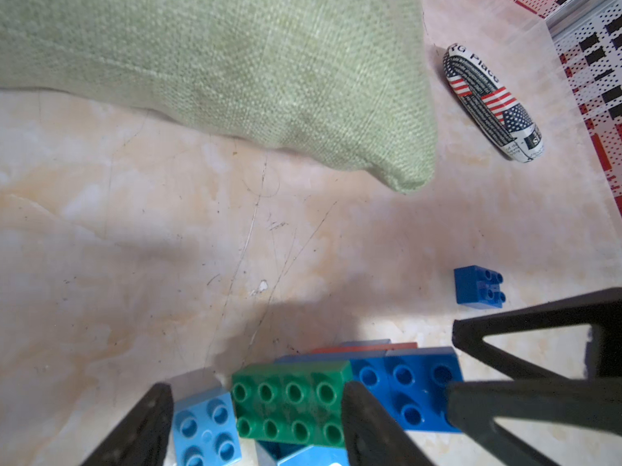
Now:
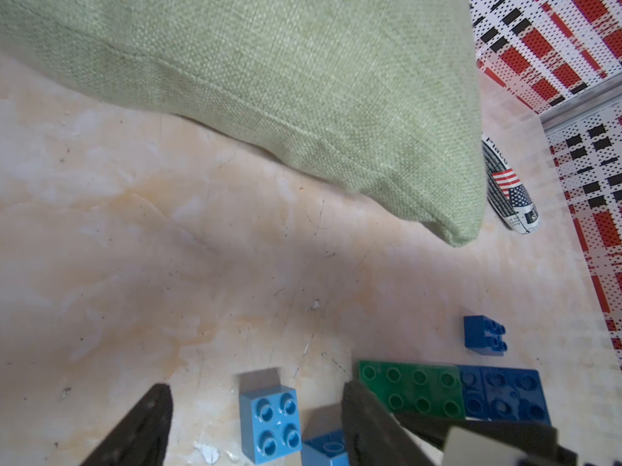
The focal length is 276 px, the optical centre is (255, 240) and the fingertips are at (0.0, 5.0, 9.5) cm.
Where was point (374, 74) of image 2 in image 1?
out of view
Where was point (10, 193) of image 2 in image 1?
out of view
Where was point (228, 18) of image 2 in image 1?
out of view
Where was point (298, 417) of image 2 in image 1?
[233, 425]
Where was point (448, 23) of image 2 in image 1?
out of view
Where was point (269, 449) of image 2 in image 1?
out of view
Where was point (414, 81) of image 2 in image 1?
out of view
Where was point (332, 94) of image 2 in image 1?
[173, 12]
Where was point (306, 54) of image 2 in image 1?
out of view
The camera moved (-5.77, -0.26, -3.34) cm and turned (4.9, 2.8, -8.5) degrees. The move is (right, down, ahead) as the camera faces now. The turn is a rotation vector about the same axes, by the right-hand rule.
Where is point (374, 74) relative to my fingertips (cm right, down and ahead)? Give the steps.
In image 1: out of view, so can't triangulate
Estimated depth ~ 12.5 cm
Right of the camera ~ 5.4 cm
Down from the camera ~ -7.1 cm
Offset = (right, down, depth) - fingertips = (5.4, -7.1, 12.5) - (0.0, 5.0, 9.5) = (5.4, -12.1, 3.0) cm
Is that point where the fingertips would close? no
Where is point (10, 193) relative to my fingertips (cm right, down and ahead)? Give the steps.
In image 1: out of view, so can't triangulate
Estimated depth ~ 15.1 cm
Right of the camera = (x - centre x) * depth / focal length = (10 - 255) * 15.1 / 276 = -13.4 cm
Down from the camera = (y - centre y) * depth / focal length = (193 - 240) * 15.1 / 276 = -2.6 cm
Offset = (right, down, depth) - fingertips = (-13.4, -2.6, 15.1) - (0.0, 5.0, 9.5) = (-13.4, -7.6, 5.6) cm
Is that point where the fingertips would close? no
